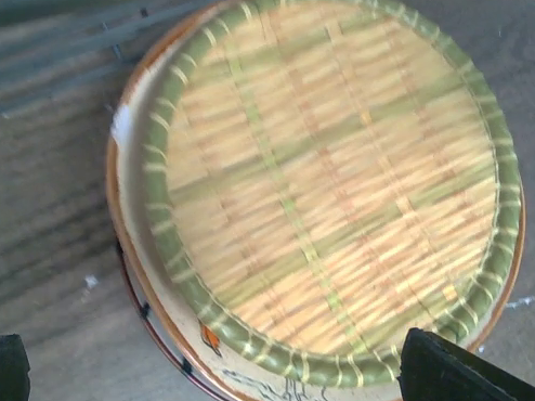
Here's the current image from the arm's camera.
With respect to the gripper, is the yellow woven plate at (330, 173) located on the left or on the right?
right
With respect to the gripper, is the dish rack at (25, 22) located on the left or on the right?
left
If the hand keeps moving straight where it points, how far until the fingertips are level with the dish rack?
roughly 15.3 centimeters
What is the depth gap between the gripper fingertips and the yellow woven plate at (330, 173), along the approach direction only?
roughly 11.4 centimeters
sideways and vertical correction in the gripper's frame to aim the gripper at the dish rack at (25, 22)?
left: 9.2 centimeters, up: 6.6 centimeters
